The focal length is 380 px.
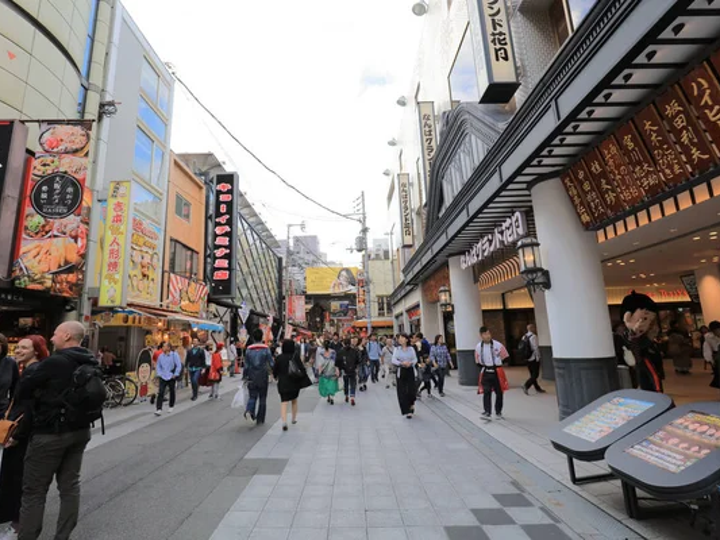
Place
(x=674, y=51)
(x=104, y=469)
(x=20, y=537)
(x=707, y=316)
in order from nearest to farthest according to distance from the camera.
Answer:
(x=20, y=537) → (x=674, y=51) → (x=104, y=469) → (x=707, y=316)

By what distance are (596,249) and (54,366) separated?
8.50 metres

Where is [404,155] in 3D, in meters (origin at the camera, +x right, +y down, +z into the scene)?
(3.30, -8.53, 28.84)

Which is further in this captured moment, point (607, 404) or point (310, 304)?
point (310, 304)

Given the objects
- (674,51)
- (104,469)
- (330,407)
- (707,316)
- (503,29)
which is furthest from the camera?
(707,316)

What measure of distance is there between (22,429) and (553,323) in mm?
8046

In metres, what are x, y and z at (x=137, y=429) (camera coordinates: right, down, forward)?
(-4.83, 3.46, 8.16)

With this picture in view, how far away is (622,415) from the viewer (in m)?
4.13

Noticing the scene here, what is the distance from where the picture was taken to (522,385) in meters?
13.4

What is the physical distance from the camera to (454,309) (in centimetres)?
1433

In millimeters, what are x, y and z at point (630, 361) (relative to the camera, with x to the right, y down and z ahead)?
(4317, 1462, 6285)

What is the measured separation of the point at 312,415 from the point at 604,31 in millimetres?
8918

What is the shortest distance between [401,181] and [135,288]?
18.2 metres

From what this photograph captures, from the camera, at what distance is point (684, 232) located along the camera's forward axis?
9.01 metres

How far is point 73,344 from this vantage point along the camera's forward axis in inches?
133

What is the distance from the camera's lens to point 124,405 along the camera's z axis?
11.4m

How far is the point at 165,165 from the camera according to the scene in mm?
17941

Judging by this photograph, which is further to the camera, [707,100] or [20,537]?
[707,100]

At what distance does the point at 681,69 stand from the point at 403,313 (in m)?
26.9

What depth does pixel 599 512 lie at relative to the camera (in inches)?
152

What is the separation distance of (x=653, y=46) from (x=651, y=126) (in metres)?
1.29

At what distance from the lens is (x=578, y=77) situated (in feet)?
17.4

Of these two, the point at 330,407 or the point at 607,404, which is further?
the point at 330,407
